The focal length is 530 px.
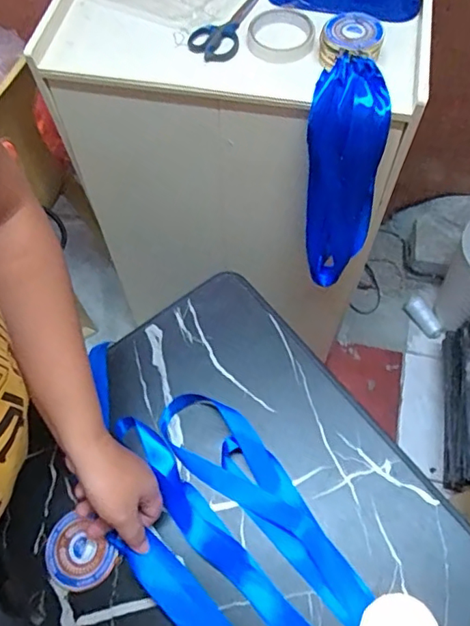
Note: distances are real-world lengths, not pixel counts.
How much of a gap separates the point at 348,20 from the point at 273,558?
660 mm

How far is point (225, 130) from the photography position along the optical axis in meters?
0.764

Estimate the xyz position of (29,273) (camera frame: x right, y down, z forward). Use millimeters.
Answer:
(-169, -33, 433)

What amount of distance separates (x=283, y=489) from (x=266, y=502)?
0.073 feet

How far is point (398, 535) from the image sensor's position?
56.1 centimetres

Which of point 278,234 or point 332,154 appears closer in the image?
point 332,154

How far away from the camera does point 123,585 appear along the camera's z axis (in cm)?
54.9

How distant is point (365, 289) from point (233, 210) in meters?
0.681

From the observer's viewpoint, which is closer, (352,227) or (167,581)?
(167,581)

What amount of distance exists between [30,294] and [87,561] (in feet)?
0.964

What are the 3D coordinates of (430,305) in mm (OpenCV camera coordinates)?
(538, -23, 1478)

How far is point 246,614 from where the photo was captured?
537 mm

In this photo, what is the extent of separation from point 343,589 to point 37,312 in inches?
15.43

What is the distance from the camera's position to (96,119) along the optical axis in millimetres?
873

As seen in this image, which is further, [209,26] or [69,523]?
[209,26]

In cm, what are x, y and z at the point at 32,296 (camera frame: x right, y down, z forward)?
(-16.8, -1.4, 43.8)

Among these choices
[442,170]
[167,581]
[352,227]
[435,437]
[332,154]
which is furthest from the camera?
[442,170]

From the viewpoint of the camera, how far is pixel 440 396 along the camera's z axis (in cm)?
129.0

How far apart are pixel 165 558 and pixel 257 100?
1.833 feet

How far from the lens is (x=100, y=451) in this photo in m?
0.476

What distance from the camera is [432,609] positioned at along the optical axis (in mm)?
536

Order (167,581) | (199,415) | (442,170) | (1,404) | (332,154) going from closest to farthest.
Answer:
(1,404) → (167,581) → (199,415) → (332,154) → (442,170)

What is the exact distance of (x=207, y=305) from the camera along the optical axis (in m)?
0.681
